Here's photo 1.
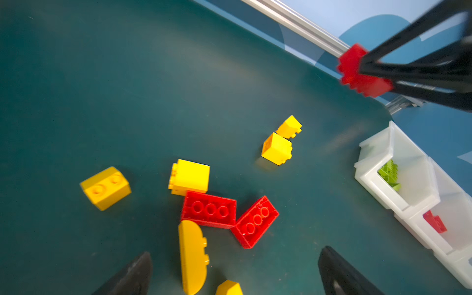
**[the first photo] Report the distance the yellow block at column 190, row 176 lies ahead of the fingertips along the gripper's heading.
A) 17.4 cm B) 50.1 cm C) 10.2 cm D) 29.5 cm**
C)

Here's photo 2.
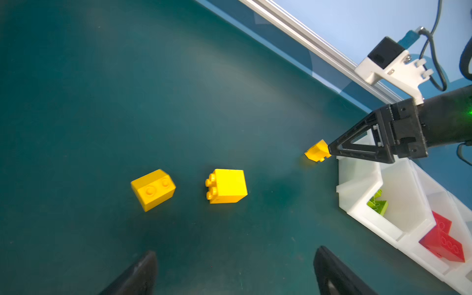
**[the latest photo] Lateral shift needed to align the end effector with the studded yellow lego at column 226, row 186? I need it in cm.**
0.5 cm left

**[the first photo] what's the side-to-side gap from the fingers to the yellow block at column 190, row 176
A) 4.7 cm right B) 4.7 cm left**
B)

